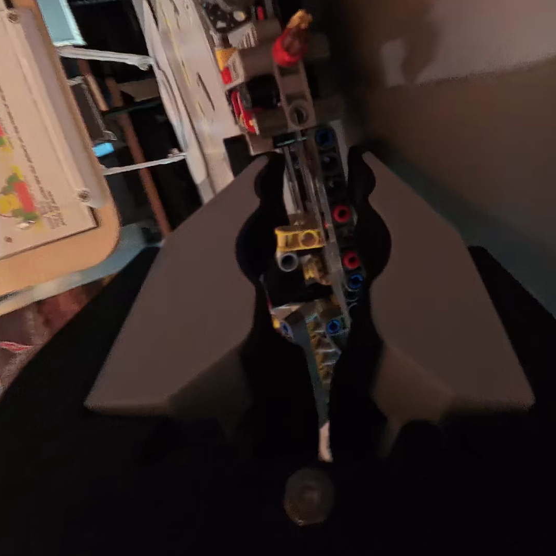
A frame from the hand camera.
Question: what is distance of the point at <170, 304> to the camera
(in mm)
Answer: ~85 millimeters

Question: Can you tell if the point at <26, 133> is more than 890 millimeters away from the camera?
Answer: Nope

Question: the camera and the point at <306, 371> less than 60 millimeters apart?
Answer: Nope

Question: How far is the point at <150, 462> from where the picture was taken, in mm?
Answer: ~64 millimeters

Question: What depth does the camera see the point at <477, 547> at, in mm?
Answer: ~50 millimeters

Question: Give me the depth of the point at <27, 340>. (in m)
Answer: ~0.454 meters

